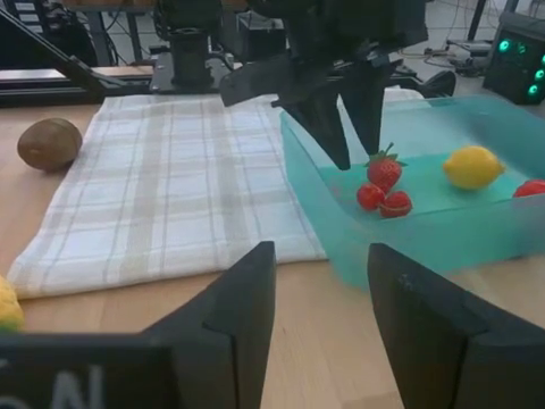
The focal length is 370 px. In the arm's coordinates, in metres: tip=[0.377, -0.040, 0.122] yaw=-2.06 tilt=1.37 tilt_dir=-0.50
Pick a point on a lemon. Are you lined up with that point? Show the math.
Lemon: pixel (474, 168)
Spot straight below the gripper: below the image
Error right in the image ≈ 0.173 m
Error up in the image ≈ 0.235 m
Image right, in the arm's axes = (cos(yaw), sin(yaw)) = (cos(-2.06), sin(-2.06)) = (-0.470, -0.883)
Image up, in the arm's axes = (-sin(yaw), cos(yaw)) = (0.883, -0.470)
Move = error right × image right + error up × image up = 0.173 × (-0.470, -0.883) + 0.235 × (0.883, -0.470) = (0.126, -0.263) m
New position = tip + move = (0.377, -0.040) + (0.126, -0.263) = (0.503, -0.303) m
Distance to move = √(0.126² + (-0.263)²) = 0.292 m
Lined up (within 0.02 m)? 0.292 ≥ 0.02, so no
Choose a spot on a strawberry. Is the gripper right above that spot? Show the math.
Strawberry: pixel (395, 208)
Spot straight below the gripper: below the image
Error right in the image ≈ 0.088 m
Error up in the image ≈ 0.191 m
Image right, in the arm's axes = (cos(yaw), sin(yaw)) = (cos(-2.06), sin(-2.06)) = (-0.470, -0.883)
Image up, in the arm's axes = (-sin(yaw), cos(yaw)) = (0.883, -0.470)
Move = error right × image right + error up × image up = 0.088 × (-0.470, -0.883) + 0.191 × (0.883, -0.470) = (0.127, -0.167) m
New position = tip + move = (0.377, -0.040) + (0.127, -0.167) = (0.504, -0.207) m
Distance to move = √(0.127² + (-0.167)²) = 0.210 m
Lined up (within 0.02 m)? 0.210 ≥ 0.02, so no
